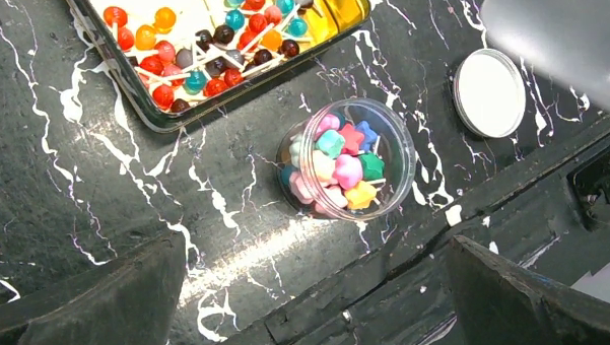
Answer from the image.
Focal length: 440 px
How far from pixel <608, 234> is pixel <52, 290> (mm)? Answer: 558 millimetres
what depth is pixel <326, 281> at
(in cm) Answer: 34.8 centimetres
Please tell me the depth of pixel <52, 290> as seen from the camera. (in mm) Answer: 94 millimetres
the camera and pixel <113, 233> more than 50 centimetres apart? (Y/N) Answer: N
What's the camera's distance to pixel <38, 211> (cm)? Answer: 26.9 centimetres
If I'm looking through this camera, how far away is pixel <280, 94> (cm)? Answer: 33.9 centimetres
